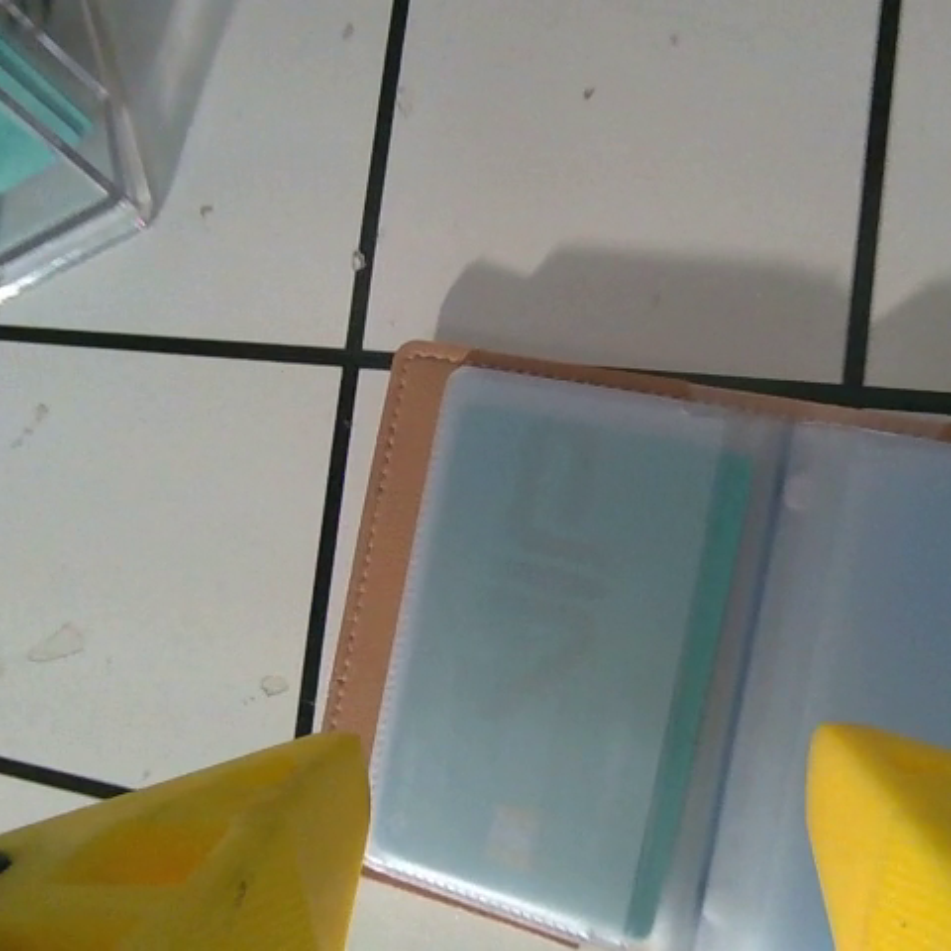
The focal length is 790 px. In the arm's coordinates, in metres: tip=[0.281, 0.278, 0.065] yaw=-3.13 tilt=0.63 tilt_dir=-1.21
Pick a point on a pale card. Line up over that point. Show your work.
Pale card: pixel (537, 634)
Spot straight below the gripper: (644, 713)
Gap right in the picture ≈ -0.019 m
Gap up in the picture ≈ 0.013 m
Picture right, in the arm's axes = (cos(yaw), sin(yaw)) = (cos(-3.13), sin(-3.13)) = (-1.000, -0.012)
Picture up, in the arm's axes = (-sin(yaw), cos(yaw)) = (0.012, -1.000)
Move = gap right × picture right + gap up × picture up = -0.019 × (-1.000, -0.012) + 0.013 × (0.012, -1.000) = (0.019, -0.013) m
New position = tip + move = (0.281, 0.278) + (0.019, -0.013) = (0.300, 0.265) m
Distance to move = √(0.019² + (-0.013)²) = 0.023 m
Lined up before moving (within 0.02 m)? 0.023 ≥ 0.02, so no
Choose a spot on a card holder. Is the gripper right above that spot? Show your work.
Card holder: pixel (373, 575)
Spot straight below the gripper: (644, 713)
Gap right in the picture ≈ -0.053 m
Gap up in the picture ≈ 0.025 m
Picture right, in the arm's axes = (cos(yaw), sin(yaw)) = (cos(-3.13), sin(-3.13)) = (-1.000, -0.012)
Picture up, in the arm's axes = (-sin(yaw), cos(yaw)) = (0.012, -1.000)
Move = gap right × picture right + gap up × picture up = -0.053 × (-1.000, -0.012) + 0.025 × (0.012, -1.000) = (0.053, -0.024) m
New position = tip + move = (0.281, 0.278) + (0.053, -0.024) = (0.334, 0.254) m
Distance to move = √(0.053² + (-0.024)²) = 0.058 m
Lined up (within 0.02 m)? 0.058 ≥ 0.02, so no
